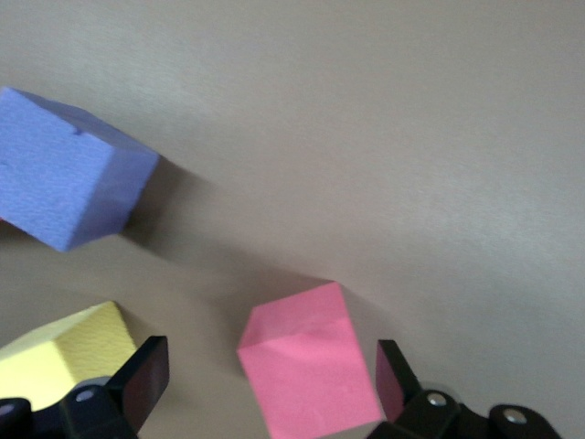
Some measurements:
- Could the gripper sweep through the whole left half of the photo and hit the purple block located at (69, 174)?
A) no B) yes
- B
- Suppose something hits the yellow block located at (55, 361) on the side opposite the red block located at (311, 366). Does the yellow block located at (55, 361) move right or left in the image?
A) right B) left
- A
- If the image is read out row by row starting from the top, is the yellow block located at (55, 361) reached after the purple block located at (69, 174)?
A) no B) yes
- B
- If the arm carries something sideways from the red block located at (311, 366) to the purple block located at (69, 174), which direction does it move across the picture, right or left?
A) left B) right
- A
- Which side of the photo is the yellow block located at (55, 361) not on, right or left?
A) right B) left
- A
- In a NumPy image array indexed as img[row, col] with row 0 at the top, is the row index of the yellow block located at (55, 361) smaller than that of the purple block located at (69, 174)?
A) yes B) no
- B
